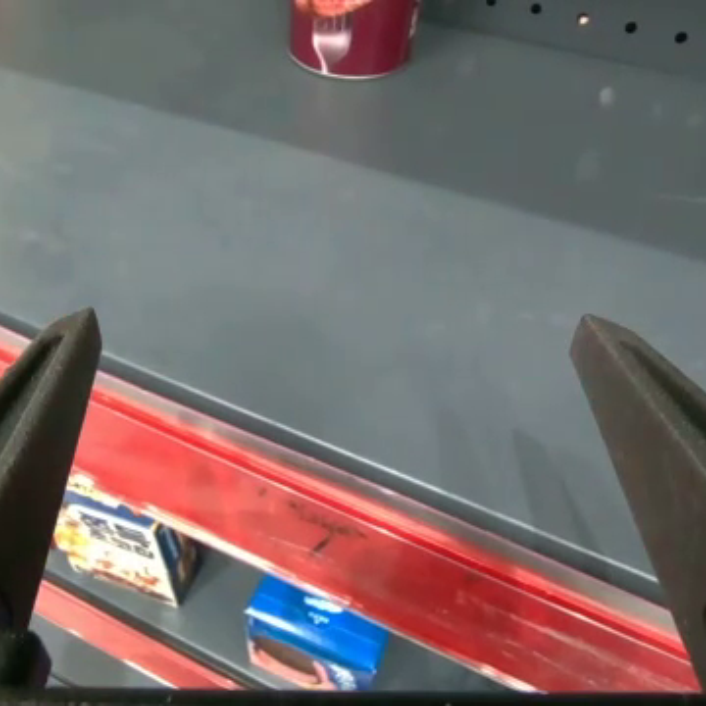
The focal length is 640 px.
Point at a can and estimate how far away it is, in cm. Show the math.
Location: (352, 36)
Edges: (291, 39), (410, 39)
Size in pixels = 410 − 291 = 119 px
True size ≈ 6.2 cm
Depth = focal length × true size / size in pixels = 640 × 6.2 / 119 = 33.3 cm
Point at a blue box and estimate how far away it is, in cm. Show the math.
Location: (312, 644)
Edges: (245, 612), (376, 670)
Size in pixels = √((376 − 245)² + (670 − 612)²) = 143 px
True size ≈ 9.3 cm
Depth = focal length × true size / size in pixels = 640 × 9.3 / 143 = 41.6 cm
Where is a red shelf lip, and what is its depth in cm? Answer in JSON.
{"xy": [540, 626], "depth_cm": 18.1}
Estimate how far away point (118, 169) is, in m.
0.278
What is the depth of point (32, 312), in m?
0.226
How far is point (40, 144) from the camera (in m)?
0.288
